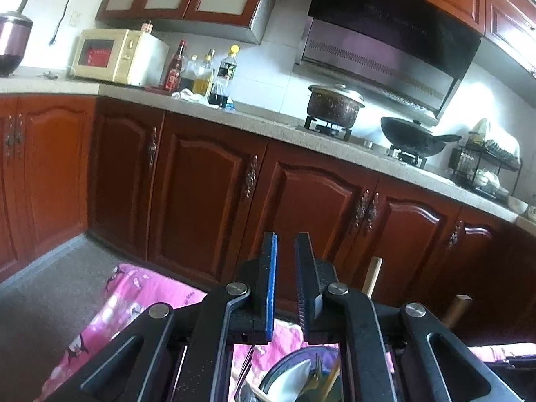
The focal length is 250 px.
| the pot at <338, 105> measured width | 20.8 cm |
| the microwave at <127, 56> ↔ the pot at <338, 105> distance | 104.4 cm |
| the pot at <338, 105> range from camera | 95.1 cm |
